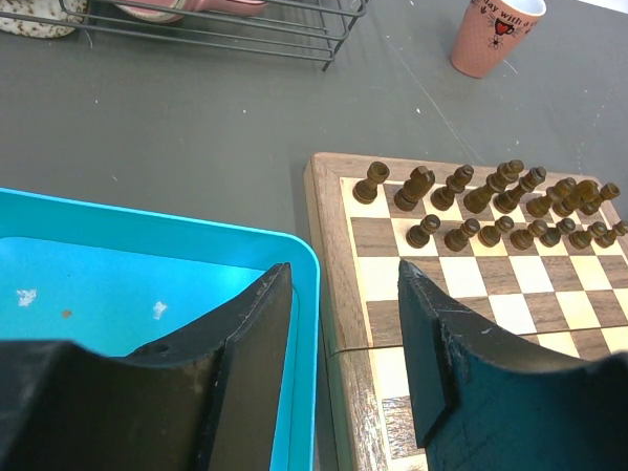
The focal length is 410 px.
Could you estimate how far the dark pawn located at (x=455, y=183) is from the fingertips of the gripper? Answer in a sentence.
The gap is 166 mm.
you're the gripper. is the blue tray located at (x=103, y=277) less than 400 mm from your fingertips? Yes or no?
Yes.
How much does the wrist need to advance for the fingertips to be even with the board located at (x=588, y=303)? Tell me briefly.
About 71 mm, forward only.
In which lateral direction, left or right, does the board sit relative to the gripper? Tell me briefly.
Easy: right.
